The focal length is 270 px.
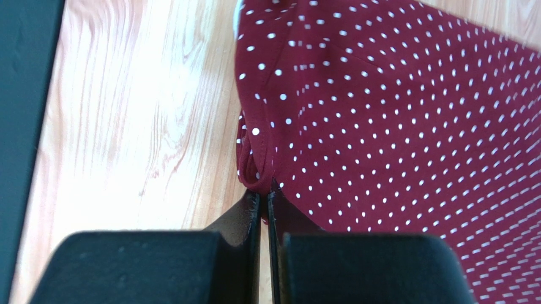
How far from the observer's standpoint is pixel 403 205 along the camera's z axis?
0.744ft

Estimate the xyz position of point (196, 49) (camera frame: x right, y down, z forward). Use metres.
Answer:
(-0.051, -0.074, 0.198)

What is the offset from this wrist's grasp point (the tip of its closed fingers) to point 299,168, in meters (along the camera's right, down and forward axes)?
(0.024, -0.004, 0.053)

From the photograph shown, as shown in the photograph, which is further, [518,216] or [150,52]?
[518,216]

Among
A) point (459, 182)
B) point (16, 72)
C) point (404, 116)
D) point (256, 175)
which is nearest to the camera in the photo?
point (256, 175)

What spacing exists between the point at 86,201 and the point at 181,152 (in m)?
0.071

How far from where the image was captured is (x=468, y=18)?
0.248m

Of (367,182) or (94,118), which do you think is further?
(367,182)

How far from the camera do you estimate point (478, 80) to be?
22.9 cm

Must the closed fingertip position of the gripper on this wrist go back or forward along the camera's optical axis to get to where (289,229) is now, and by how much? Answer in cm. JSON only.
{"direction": "back", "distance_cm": 6.8}

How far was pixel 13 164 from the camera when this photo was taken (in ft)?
0.567

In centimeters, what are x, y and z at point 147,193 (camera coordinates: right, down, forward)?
(-8.5, 3.0, 19.2)

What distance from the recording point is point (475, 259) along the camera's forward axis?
245 millimetres

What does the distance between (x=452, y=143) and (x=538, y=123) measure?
0.091 metres

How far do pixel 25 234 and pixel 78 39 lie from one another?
0.134 meters

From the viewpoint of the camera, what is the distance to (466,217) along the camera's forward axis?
24.2 cm

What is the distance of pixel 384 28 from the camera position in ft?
0.674

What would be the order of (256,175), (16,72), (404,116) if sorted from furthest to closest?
(404,116), (16,72), (256,175)

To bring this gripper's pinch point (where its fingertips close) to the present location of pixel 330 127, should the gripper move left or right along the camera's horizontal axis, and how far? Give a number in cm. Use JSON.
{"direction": "right", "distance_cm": 4.8}

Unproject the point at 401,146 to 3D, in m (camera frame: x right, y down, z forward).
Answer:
(0.109, -0.004, 0.220)

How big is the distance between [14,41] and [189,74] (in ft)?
0.355

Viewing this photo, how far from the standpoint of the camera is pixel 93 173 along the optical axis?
0.605 feet

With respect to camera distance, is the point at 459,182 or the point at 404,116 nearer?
the point at 404,116

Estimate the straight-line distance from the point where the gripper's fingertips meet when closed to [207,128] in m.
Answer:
0.074

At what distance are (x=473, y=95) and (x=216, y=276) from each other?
0.273 meters

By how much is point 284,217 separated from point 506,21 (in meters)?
0.313

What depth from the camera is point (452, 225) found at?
0.784 ft
